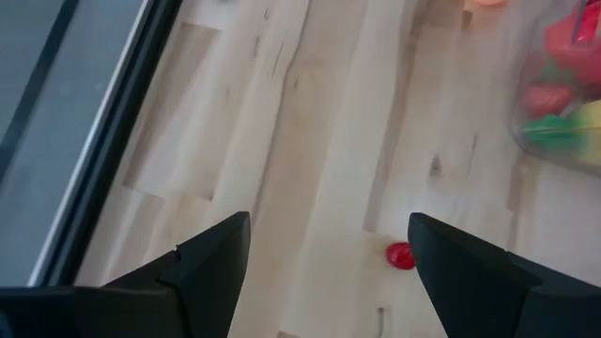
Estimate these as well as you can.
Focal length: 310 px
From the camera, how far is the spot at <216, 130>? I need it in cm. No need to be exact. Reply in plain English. The distance between the lens and the spot at <216, 130> is 28 cm.
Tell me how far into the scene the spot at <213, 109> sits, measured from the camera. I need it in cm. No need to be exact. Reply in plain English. In this image, the depth of the spot at <213, 109> is roughly 28 cm.
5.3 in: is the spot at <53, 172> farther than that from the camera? Yes
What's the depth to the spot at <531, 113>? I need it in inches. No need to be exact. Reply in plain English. From the viewpoint of this photo, the spot at <531, 113> is 10 in away.
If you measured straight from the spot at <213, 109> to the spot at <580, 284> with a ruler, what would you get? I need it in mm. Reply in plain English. In the real scene, the spot at <213, 109> and the spot at <580, 284> are separated by 277 mm, point to point.
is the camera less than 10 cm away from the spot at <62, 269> No
